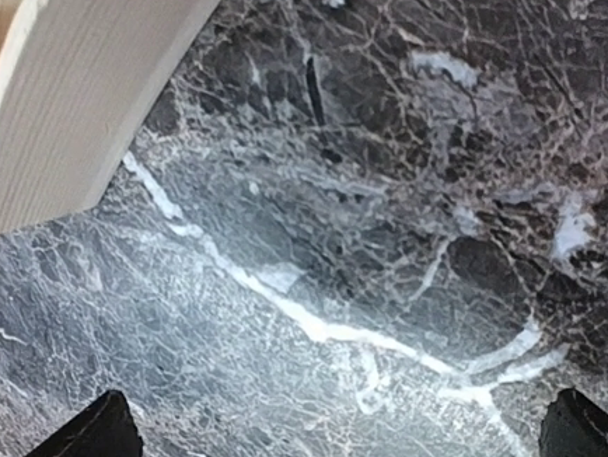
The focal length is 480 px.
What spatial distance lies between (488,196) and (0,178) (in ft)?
0.379

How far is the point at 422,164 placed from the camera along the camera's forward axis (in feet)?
0.350

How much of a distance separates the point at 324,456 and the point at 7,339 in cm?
16.4

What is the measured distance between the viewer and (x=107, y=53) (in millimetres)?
100

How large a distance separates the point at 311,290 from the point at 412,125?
50mm

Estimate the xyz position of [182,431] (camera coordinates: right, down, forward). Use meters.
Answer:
(-0.045, 0.074, 0.161)

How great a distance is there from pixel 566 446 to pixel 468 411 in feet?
0.122

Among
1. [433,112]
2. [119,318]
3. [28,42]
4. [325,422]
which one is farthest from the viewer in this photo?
[119,318]

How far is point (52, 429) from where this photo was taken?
0.671 feet

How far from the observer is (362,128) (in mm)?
110

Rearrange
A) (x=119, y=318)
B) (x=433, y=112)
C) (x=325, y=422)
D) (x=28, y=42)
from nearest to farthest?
1. (x=28, y=42)
2. (x=433, y=112)
3. (x=325, y=422)
4. (x=119, y=318)

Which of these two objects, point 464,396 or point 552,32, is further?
point 464,396

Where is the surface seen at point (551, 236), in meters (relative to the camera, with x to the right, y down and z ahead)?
(0.056, 0.002, 0.098)

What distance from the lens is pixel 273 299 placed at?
13.1 cm

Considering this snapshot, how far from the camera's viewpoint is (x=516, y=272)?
0.103 meters

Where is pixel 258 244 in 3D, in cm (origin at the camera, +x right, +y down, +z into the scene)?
(-1.2, 0.4, 12.9)

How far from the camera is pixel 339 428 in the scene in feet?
0.437

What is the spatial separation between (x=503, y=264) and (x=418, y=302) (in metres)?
0.023

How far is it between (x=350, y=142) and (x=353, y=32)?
26 mm

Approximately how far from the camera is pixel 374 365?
124 mm

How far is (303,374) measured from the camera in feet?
0.438

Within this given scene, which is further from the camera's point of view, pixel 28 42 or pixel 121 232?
pixel 121 232

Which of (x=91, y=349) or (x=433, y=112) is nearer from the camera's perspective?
(x=433, y=112)
